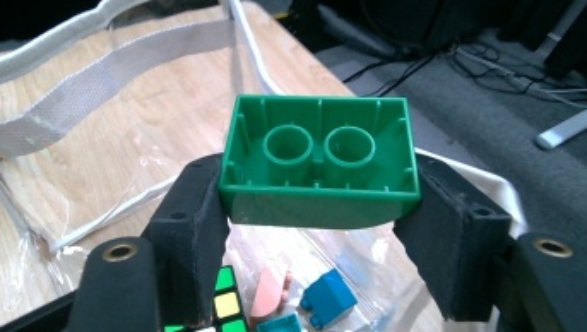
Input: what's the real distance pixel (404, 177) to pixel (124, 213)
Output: 317 mm.
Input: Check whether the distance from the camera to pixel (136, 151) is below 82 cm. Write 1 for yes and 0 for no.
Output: 1
